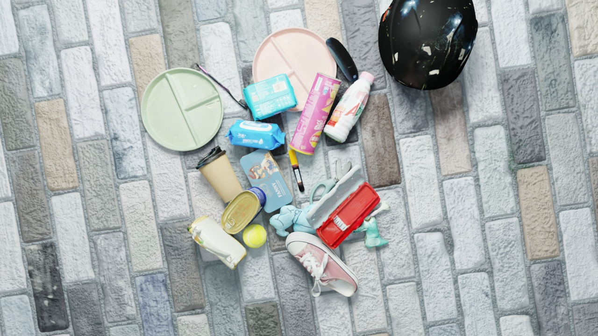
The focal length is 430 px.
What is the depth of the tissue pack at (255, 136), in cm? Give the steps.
Edge pixels: (227, 132), (284, 138)
Actual size parallel to the image plane ≈ 15.3 cm
Apparent size = √((284 - 227)² + (138 - 132)²) = 57 px
Distance = focal length × actual size / apparent size = 430 × 15.3 / 57 = 115.4 cm
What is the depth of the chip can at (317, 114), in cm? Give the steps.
Edge pixels: (330, 76), (299, 152)
Actual size parallel to the image plane ≈ 21.6 cm
Apparent size = √((330 - 299)² + (152 - 76)²) = 82 px
Distance = focal length × actual size / apparent size = 430 × 21.6 / 82 = 113.3 cm
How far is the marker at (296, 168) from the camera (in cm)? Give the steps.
Edge pixels: (290, 148), (302, 192)
Actual size parallel to the image plane ≈ 12.7 cm
Apparent size = √((302 - 290)² + (192 - 148)²) = 46 px
Distance = focal length × actual size / apparent size = 430 × 12.7 / 46 = 118.7 cm
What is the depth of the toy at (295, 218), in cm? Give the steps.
Edge pixels: (269, 223), (315, 204)
Actual size parallel to the image plane ≈ 13.4 cm
Apparent size = √((315 - 269)² + (223 - 204)²) = 50 px
Distance = focal length × actual size / apparent size = 430 × 13.4 / 50 = 115.2 cm
